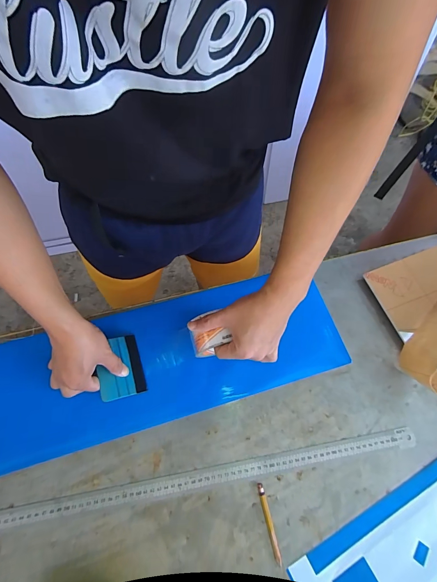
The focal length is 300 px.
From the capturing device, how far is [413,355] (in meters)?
0.497

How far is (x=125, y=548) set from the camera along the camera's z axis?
0.406 metres

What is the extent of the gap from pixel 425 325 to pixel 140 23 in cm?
57.6

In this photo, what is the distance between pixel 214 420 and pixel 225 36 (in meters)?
0.467

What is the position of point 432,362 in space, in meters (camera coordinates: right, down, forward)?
(0.332, 0.111, 0.461)

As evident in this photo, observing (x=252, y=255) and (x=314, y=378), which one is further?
(x=252, y=255)

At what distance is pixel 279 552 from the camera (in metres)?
0.410

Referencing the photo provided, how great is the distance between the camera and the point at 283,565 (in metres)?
0.407

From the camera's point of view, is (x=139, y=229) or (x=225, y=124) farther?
(x=139, y=229)

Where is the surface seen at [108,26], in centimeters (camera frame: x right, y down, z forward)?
(-6.8, -16.3, 18.4)

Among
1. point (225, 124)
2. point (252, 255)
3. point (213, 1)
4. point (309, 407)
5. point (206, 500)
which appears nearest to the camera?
point (213, 1)

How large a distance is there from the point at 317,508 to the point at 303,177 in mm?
460

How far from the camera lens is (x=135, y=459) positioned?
44.7cm

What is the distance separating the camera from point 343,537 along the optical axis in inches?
16.63

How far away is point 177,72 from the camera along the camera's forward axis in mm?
204

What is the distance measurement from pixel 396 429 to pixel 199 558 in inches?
13.81

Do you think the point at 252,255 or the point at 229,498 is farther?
the point at 252,255

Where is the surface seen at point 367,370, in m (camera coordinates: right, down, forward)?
(0.259, 0.139, 0.517)

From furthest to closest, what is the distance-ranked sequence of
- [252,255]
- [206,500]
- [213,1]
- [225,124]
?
[252,255] → [206,500] → [225,124] → [213,1]

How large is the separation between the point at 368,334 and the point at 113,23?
0.549m

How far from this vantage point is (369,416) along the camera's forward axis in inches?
19.15

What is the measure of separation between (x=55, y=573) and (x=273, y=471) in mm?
319

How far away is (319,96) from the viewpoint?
0.322 metres
